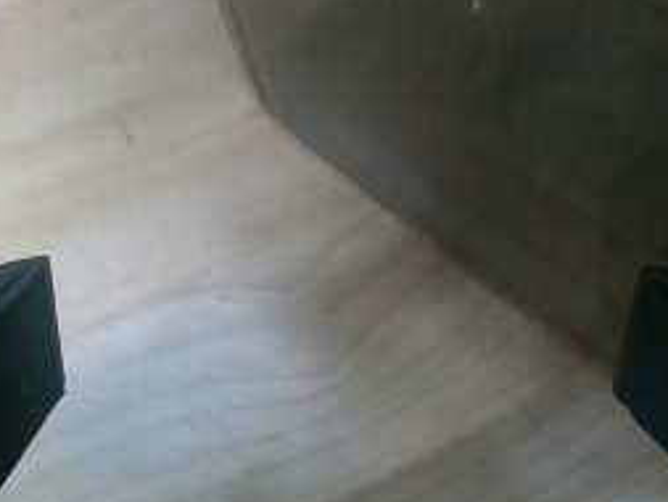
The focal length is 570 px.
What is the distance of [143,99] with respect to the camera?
18.7cm

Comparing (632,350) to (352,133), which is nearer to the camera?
(632,350)

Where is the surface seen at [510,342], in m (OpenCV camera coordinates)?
(0.042, 0.022, 0.142)

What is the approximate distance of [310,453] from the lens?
0.131m

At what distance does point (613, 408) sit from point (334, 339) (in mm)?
65

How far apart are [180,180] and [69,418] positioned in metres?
0.074

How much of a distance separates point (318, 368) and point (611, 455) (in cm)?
6.7

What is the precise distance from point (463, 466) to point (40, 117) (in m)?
0.167

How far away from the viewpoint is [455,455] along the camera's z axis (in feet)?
0.425

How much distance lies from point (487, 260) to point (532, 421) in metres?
0.039

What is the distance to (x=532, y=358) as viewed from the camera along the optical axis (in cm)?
14.0

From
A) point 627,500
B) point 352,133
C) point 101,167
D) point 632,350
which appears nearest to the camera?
point 632,350

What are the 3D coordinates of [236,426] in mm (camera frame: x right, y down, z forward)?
(-23, 42, 134)

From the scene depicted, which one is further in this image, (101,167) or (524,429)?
(101,167)

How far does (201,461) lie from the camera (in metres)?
0.130

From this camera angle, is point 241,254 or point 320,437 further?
point 241,254

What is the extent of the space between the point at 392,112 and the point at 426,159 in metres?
0.015

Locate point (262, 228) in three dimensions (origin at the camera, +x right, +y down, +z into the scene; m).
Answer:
(-0.020, -0.006, 0.161)

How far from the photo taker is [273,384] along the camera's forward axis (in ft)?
0.456

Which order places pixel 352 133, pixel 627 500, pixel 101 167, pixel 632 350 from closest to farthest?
1. pixel 632 350
2. pixel 627 500
3. pixel 352 133
4. pixel 101 167

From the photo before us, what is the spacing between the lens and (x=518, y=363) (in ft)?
0.456

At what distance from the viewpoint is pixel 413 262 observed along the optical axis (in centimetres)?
15.3

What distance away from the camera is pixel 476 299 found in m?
0.147
